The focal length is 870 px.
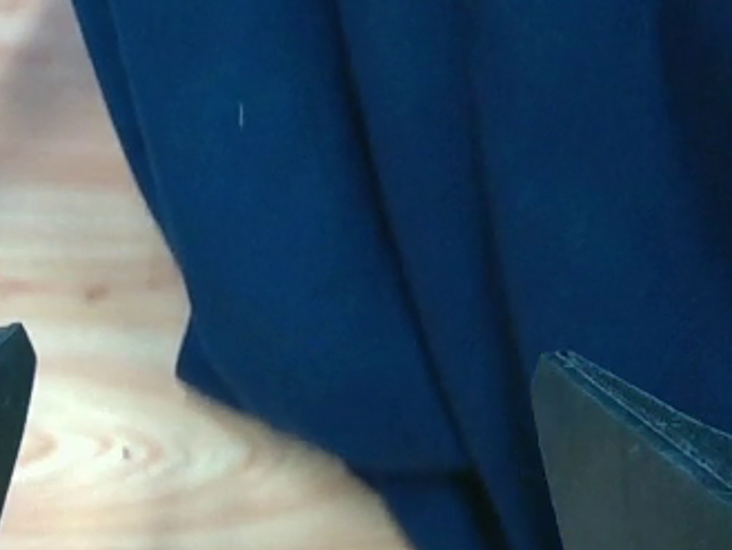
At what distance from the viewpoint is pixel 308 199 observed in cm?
21.4

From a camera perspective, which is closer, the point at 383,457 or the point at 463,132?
the point at 463,132

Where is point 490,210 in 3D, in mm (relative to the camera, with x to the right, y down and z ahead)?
(26, -14, 186)

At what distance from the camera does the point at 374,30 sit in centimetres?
18.0

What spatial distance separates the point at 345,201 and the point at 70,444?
142 millimetres

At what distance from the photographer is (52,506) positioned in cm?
27.3

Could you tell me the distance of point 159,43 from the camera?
7.95 inches

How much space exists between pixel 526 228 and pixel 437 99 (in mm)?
32

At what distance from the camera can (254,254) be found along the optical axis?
0.22m

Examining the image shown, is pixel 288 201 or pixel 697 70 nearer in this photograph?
pixel 697 70

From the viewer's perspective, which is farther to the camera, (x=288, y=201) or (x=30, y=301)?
(x=30, y=301)

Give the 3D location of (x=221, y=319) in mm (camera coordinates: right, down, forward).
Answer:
(-40, 12, 237)

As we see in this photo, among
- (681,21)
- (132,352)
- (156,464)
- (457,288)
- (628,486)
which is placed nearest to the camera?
(628,486)

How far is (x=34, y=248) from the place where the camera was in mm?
336

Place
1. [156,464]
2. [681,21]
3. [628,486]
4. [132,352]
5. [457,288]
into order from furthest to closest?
[132,352] → [156,464] → [457,288] → [681,21] → [628,486]

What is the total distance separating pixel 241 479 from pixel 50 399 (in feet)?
0.24

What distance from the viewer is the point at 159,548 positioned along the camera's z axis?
270mm

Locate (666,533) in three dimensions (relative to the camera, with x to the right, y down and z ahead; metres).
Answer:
(0.034, 0.029, 0.102)

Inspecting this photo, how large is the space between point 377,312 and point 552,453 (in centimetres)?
8.8

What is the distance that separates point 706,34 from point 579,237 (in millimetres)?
46

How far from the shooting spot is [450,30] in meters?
0.17

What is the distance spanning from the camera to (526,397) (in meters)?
0.20

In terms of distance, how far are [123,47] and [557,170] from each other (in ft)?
0.35
